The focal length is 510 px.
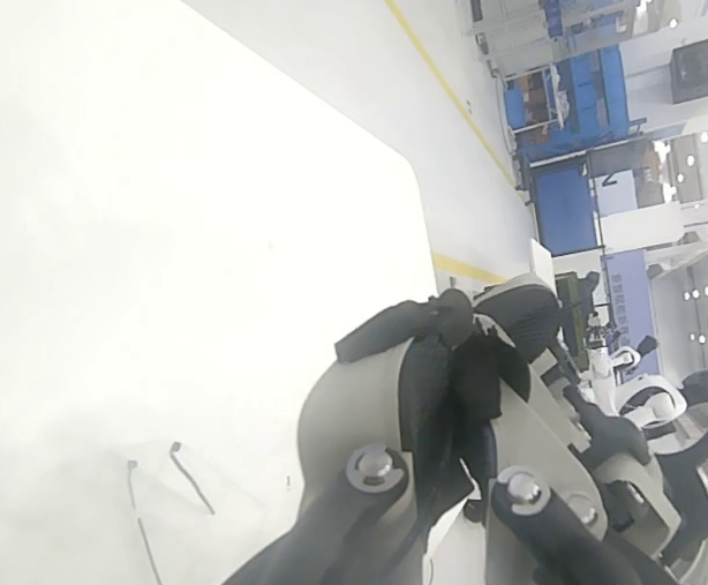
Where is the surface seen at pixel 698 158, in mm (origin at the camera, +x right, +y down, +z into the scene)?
(4283, -1656, 5841)

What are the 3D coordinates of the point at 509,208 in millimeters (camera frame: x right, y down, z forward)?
(1559, -799, 4920)

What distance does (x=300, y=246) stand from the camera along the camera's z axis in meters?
0.536

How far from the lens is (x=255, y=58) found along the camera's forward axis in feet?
1.777

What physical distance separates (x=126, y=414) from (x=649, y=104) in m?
5.719

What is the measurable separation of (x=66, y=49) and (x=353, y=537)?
14.75 inches

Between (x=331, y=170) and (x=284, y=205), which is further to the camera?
(x=331, y=170)

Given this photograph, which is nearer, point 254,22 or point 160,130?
point 160,130

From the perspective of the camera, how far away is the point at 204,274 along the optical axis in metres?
0.415

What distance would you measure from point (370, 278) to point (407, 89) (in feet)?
8.591

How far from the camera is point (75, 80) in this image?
0.367 meters

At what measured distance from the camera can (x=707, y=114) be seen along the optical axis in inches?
179.48

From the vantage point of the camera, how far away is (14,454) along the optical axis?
27.5 cm

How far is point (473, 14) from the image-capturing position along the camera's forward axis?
4992mm

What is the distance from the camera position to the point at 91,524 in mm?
294

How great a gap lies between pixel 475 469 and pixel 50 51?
0.359 meters

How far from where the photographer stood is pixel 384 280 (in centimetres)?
69.2

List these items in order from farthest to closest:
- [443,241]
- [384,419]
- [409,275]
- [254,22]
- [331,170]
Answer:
[443,241], [254,22], [409,275], [331,170], [384,419]

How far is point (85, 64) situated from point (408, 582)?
38.2cm

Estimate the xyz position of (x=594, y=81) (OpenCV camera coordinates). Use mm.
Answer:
(2409, -2050, 4948)

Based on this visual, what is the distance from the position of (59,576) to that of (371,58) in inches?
105.10

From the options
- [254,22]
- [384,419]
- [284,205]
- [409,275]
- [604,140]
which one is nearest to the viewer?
[384,419]
